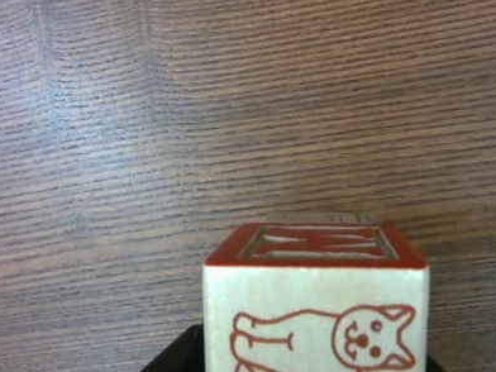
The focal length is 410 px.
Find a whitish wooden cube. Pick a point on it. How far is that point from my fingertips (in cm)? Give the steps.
Where the fingertips would meet: at (295, 345), depth ≈ 9.5 cm
Whitish wooden cube: at (318, 286), depth ≈ 5.7 cm
Forward = object depth - fingertip depth = 5.7 - 9.5 = -3.8 cm
Right of the fingertips ≈ 0.3 cm
Down from the fingertips ≈ -2.2 cm
Straight-line distance = sqrt(forward^2 + right^2 + down^2) = sqrt((-3.8)^2 + 0.3^2 + (-2.2)^2) = 4.4 cm
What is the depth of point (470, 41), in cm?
13.6
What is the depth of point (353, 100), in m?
0.141
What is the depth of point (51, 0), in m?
0.142
